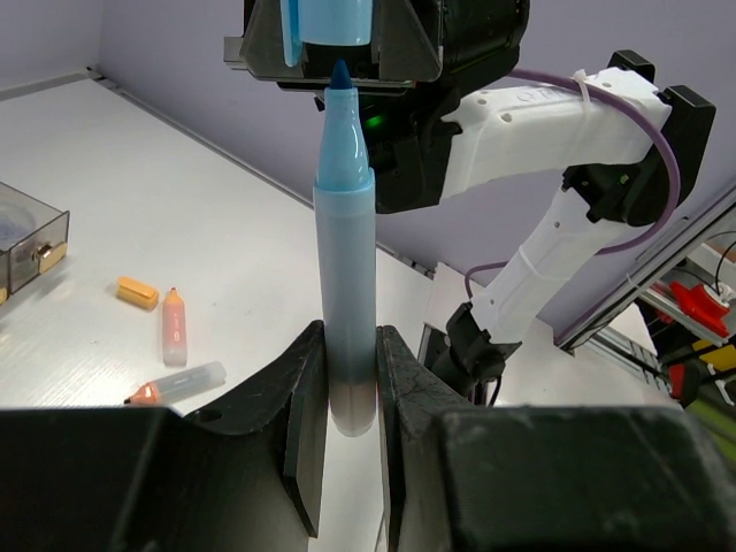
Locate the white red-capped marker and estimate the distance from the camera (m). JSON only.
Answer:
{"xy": [178, 385], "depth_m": 0.457}

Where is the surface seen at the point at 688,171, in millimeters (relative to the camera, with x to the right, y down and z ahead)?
(258, -90, 362)

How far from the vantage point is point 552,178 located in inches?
29.06

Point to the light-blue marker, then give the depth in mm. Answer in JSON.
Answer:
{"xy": [345, 230], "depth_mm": 101}

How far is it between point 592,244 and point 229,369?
1.324 feet

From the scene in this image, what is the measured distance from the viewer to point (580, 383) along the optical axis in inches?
31.73

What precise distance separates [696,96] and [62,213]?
583 mm

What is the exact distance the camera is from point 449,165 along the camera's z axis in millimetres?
296

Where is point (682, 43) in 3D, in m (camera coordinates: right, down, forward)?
(0.411, -0.317, 0.589)

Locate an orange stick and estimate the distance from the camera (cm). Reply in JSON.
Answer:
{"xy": [174, 328], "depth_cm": 49.6}

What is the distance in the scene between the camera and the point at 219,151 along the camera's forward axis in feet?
2.674

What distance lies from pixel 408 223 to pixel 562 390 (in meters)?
0.400

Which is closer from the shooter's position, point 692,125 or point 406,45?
point 406,45

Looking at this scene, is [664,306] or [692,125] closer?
[692,125]

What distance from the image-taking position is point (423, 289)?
0.798 m

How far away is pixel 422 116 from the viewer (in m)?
0.267

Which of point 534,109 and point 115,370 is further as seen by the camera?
point 115,370

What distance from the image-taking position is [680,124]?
0.324 meters

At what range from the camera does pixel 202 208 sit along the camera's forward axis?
0.669 m

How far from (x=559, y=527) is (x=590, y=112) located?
13.70 inches
